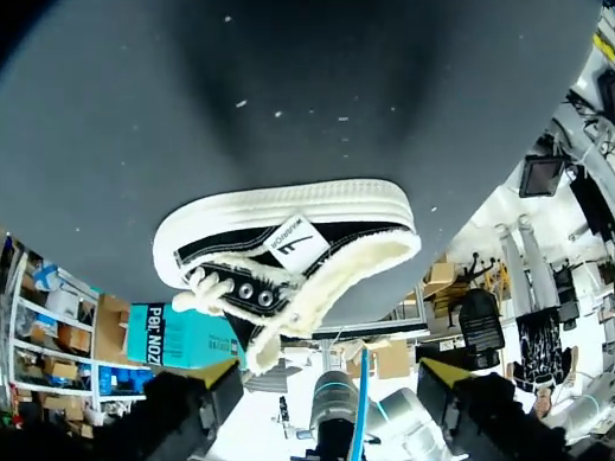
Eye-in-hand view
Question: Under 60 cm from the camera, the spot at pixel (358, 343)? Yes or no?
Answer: No.

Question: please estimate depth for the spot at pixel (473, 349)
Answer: 180.0 cm.

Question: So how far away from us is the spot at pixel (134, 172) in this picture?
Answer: 16.3 cm.

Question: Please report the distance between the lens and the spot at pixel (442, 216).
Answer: 23.2 cm.

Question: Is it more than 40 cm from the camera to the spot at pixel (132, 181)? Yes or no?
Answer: No.

